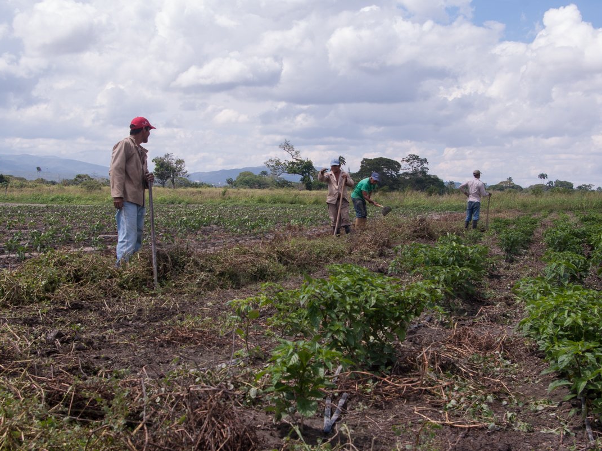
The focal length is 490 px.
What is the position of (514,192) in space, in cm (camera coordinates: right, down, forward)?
(1229, -188, 2817)

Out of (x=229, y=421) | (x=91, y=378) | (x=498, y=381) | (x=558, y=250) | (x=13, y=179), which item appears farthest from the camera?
(x=13, y=179)

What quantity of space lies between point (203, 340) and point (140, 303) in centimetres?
143

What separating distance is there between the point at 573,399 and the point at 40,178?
66337 mm

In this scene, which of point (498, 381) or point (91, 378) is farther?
point (498, 381)

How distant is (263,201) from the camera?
31.7 m

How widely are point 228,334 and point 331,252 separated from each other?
14.1 feet

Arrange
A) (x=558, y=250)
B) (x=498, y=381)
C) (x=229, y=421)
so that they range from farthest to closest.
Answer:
(x=558, y=250) > (x=498, y=381) > (x=229, y=421)

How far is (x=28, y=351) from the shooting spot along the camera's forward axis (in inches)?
142

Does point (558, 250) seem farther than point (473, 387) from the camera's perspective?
Yes

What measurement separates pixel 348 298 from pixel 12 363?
232cm

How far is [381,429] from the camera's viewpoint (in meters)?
3.00

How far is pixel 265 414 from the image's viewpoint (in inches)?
122

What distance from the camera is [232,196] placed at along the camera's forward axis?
33341mm

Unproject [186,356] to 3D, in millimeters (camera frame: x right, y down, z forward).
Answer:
(-938, 1072, 3987)

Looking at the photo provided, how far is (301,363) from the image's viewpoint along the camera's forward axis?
262cm

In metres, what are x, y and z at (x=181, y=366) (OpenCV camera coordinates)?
(-0.91, 1.08, 3.74)

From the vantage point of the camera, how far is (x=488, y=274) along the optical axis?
7.92 meters

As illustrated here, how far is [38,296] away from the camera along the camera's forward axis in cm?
526

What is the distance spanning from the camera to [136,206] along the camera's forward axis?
21.0 ft

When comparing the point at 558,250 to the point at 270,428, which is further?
the point at 558,250

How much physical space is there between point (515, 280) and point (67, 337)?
629cm

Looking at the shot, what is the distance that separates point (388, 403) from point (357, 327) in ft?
1.92
